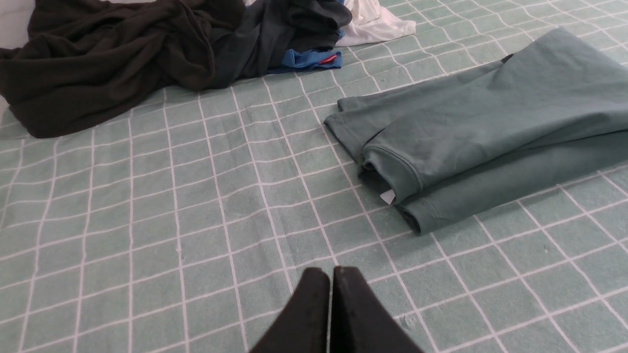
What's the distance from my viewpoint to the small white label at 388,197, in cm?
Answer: It's 44.7 cm away.
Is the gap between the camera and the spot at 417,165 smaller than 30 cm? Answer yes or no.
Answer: no
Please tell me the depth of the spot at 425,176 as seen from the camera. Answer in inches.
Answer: 16.8 in or so.
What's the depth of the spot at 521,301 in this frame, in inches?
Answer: The depth is 14.9 in.
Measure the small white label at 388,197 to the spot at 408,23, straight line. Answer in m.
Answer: Around 0.400 m, point to point.
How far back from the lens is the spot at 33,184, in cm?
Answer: Looks like 56.9 cm.
